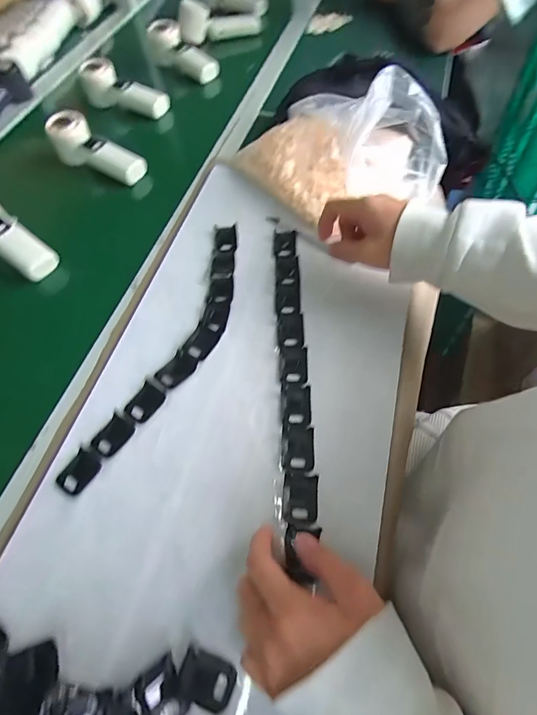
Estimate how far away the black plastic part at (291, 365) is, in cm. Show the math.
Edges: (294, 347), (294, 383)
True span ≈ 3.7 cm
Span in the image = 383 − 347 = 36 px
Focal length ≈ 390 px
Distance = focal length × true span / span in the image = 390 × 3.7 / 36 = 40.1 cm
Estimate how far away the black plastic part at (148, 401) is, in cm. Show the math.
Edges: (160, 385), (132, 419)
True span ≈ 4.4 cm
Span in the image = √((160 − 132)² + (419 − 385)²) = 44 px
Distance = focal length × true span / span in the image = 390 × 4.4 / 44 = 39.0 cm
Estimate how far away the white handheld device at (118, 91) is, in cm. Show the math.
Edges: (79, 67), (161, 117)
True span ≈ 17.2 cm
Span in the image = √((161 − 79)² + (117 − 67)²) = 96 px
Distance = focal length × true span / span in the image = 390 × 17.2 / 96 = 69.9 cm
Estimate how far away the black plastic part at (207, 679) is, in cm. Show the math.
Edges: (179, 668), (233, 693)
True span ≈ 4.2 cm
Span in the image = √((233 − 179)² + (693 − 668)²) = 60 px
Distance = focal length × true span / span in the image = 390 × 4.2 / 60 = 27.3 cm
